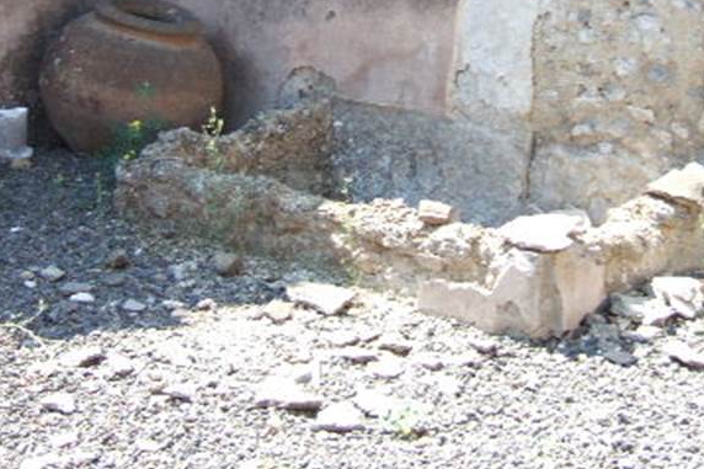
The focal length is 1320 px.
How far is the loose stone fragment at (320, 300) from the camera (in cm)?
462.1
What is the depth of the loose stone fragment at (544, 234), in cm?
443.8
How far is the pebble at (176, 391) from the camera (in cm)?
386.1
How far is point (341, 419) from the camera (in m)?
3.689
